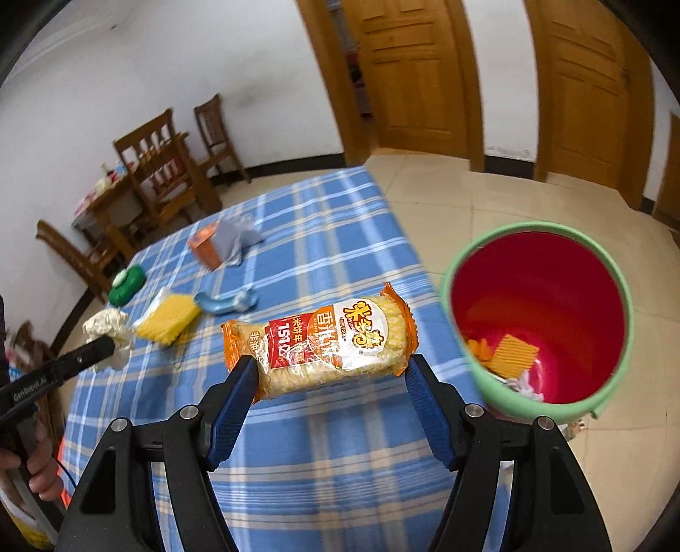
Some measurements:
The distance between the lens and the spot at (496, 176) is 4.3 ft.
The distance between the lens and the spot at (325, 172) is 6.1 ft.
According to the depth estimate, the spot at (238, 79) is 4.7 ft from the camera.
